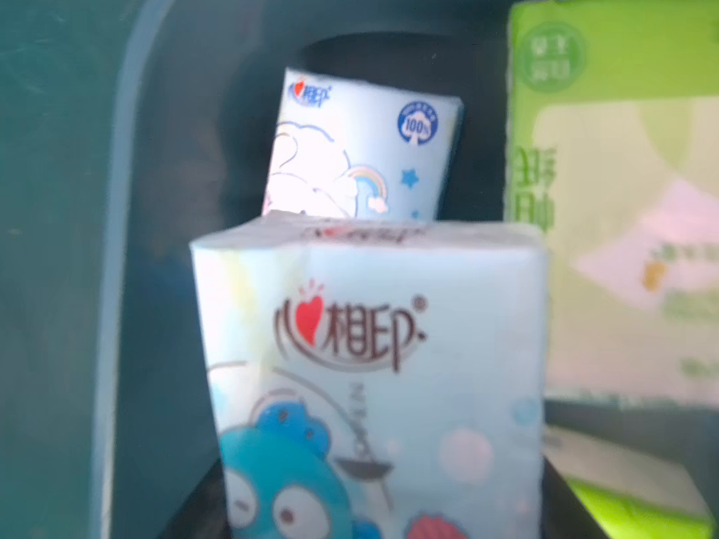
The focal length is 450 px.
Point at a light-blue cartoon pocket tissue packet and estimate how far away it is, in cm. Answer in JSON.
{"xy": [377, 329], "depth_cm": 6.1}
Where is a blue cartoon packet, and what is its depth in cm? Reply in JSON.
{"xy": [364, 141], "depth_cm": 12.0}
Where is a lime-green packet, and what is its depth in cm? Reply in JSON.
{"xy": [670, 91], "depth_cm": 8.3}
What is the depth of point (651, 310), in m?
0.087
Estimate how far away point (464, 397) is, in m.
0.062
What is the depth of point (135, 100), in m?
0.096
